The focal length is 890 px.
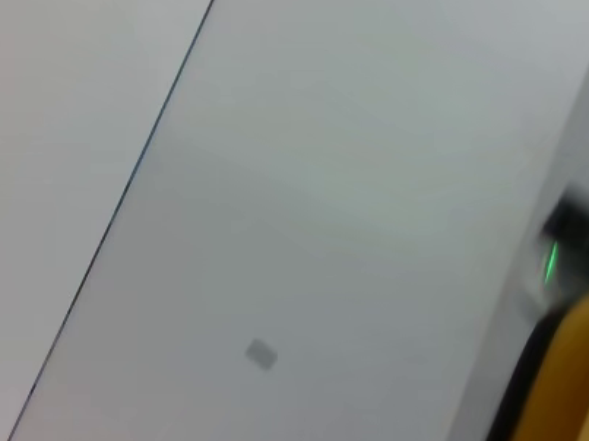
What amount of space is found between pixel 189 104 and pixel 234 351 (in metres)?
0.26

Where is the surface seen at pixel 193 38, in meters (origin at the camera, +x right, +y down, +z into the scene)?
(-0.103, -0.187, 0.913)

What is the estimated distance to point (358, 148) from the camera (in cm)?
90.9

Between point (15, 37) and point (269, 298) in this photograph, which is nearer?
point (15, 37)

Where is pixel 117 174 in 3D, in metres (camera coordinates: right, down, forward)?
(-0.175, -0.046, 0.885)

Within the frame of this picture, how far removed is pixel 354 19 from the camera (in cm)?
92.6

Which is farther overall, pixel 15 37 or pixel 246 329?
pixel 246 329

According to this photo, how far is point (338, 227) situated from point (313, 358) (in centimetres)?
13.4

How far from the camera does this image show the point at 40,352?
88.8 cm

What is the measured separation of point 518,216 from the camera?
0.90m

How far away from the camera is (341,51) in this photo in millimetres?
922

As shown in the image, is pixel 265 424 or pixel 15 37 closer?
pixel 15 37

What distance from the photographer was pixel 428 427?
87.6 cm

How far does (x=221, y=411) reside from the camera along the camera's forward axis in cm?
88.6

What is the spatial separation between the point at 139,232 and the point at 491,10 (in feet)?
1.42

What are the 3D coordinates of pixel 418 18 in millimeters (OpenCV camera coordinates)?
(130, -212, 926)

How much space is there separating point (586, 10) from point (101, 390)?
632 millimetres

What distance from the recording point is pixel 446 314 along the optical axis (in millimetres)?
888

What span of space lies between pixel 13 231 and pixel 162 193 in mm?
185

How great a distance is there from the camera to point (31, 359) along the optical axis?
0.88 m

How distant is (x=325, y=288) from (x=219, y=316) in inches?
4.29
